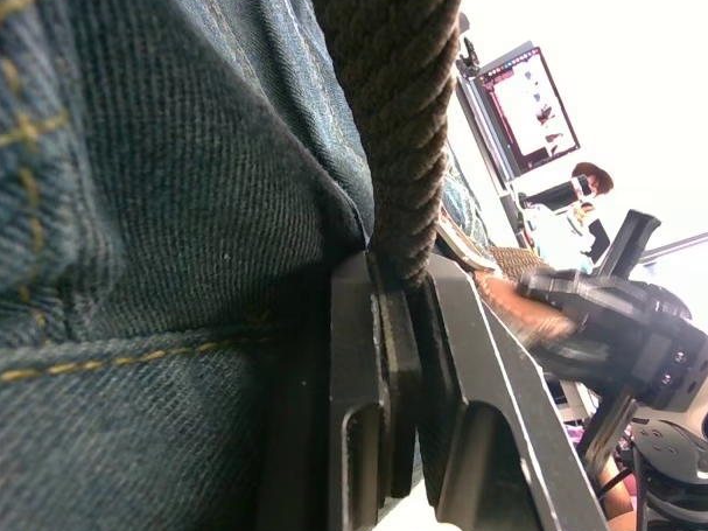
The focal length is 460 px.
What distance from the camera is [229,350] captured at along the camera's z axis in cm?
7.3

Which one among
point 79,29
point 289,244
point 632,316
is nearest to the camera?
point 79,29

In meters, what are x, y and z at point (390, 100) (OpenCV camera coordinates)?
(0.005, -0.022, 0.062)

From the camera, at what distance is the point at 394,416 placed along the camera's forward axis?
0.206 ft

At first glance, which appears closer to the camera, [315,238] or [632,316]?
[315,238]

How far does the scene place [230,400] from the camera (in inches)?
2.79

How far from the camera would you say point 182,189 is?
0.062 meters

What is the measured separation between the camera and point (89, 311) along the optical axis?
57 millimetres

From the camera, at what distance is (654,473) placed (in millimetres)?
293

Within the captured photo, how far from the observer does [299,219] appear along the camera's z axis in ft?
0.255

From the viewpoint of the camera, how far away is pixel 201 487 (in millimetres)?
64

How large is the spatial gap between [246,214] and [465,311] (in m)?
0.036

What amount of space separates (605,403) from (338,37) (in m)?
0.205

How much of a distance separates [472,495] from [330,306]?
3.4 cm

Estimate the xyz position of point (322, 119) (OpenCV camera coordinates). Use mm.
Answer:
(-9, -43, 134)

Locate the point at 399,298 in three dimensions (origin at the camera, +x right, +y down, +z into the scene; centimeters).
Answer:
(0.7, 0.5, 7.3)

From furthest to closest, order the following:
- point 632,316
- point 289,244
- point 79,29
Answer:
point 632,316 → point 289,244 → point 79,29

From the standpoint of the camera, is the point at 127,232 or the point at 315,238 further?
the point at 315,238

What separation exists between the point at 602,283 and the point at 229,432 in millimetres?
165

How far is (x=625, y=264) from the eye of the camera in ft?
0.682

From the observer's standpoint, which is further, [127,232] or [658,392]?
[658,392]

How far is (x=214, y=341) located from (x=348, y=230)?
0.109 ft

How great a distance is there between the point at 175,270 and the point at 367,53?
4.0cm
